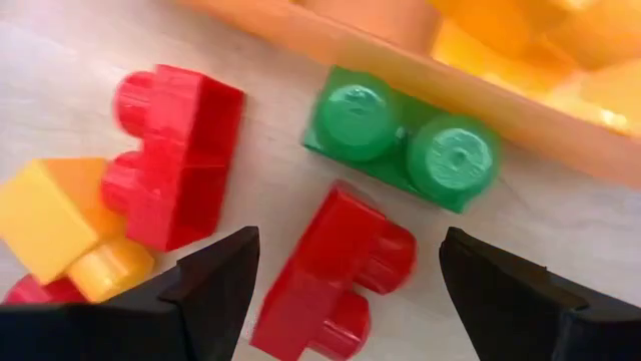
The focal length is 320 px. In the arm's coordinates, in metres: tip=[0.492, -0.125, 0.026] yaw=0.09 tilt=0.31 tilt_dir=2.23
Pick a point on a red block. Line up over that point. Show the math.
Red block: at (336, 271)
Going straight down, the gripper lands at: (353, 233)
Offset right in the picture: about -0.006 m
Offset up in the picture: about -0.013 m
Picture right, in the arm's axes = (cos(yaw), sin(yaw)) = (cos(0.09), sin(0.09)) = (0.996, 0.090)
Picture up, in the arm's axes = (-sin(yaw), cos(yaw)) = (-0.090, 0.996)
Move = offset right * picture right + offset up * picture up = -0.006 * (0.996, 0.090) + (-0.013) * (-0.090, 0.996) = (-0.005, -0.013) m
Target = tip + move = (0.492, -0.125) + (-0.005, -0.013) = (0.487, -0.138) m
Length of the move = sqrt((-0.005)^2 + (-0.013)^2) = 0.014 m
Lined up already (within 0.02 m)? 0.014 < 0.02, so yes
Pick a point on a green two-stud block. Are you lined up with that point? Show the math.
Green two-stud block: at (406, 135)
Going straight down, the gripper lands at: (353, 233)
Offset right in the picture: about 0.018 m
Offset up in the picture: about 0.035 m
Picture right, in the arm's axes = (cos(yaw), sin(yaw)) = (cos(0.09), sin(0.09)) = (0.996, 0.090)
Picture up, in the arm's axes = (-sin(yaw), cos(yaw)) = (-0.090, 0.996)
Move = offset right * picture right + offset up * picture up = 0.018 * (0.996, 0.090) + 0.035 * (-0.090, 0.996) = (0.015, 0.036) m
Target = tip + move = (0.492, -0.125) + (0.015, 0.036) = (0.507, -0.089) m
Length of the move = sqrt(0.015^2 + 0.036^2) = 0.039 m
Lined up (within 0.02 m)? 0.039 >= 0.02, so no
